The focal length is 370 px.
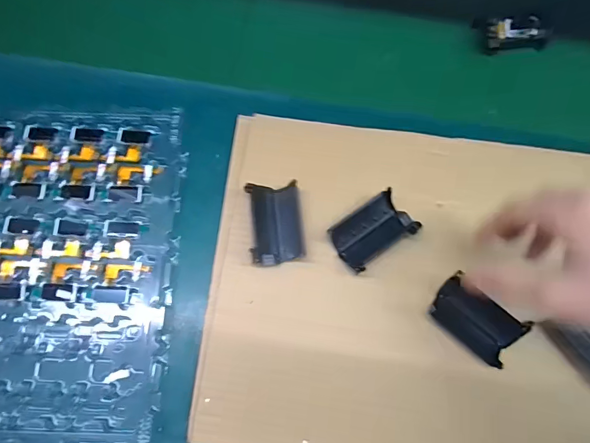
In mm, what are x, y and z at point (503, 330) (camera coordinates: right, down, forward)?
(175, 93, 317)

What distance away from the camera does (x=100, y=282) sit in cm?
31.8

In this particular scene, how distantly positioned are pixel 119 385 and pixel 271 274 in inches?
6.16

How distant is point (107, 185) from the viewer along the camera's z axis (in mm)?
348

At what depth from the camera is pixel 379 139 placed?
38.6 cm

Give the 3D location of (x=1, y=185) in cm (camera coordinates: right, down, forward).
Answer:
(-27.5, -3.3, 34.2)

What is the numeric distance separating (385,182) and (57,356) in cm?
33.1

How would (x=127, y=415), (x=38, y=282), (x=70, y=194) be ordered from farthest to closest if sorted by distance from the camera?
(x=70, y=194) → (x=38, y=282) → (x=127, y=415)

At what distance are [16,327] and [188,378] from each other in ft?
0.50

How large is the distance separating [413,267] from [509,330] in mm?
92

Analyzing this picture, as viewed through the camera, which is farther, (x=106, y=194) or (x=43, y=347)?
(x=106, y=194)

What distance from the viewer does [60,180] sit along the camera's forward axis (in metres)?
0.35

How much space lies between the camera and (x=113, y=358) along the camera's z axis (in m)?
0.30

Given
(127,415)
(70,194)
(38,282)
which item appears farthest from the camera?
(70,194)

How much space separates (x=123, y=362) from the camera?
0.976 ft

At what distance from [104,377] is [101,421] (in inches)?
1.35

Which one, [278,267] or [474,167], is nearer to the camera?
[278,267]

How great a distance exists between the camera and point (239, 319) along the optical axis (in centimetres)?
31.1

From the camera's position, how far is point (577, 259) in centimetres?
21.5

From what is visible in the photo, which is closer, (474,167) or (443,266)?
(443,266)

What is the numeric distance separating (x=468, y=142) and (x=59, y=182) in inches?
15.28

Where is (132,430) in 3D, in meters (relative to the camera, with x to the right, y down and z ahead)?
(-0.129, 0.166, 0.278)

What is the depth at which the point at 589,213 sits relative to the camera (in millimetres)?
218
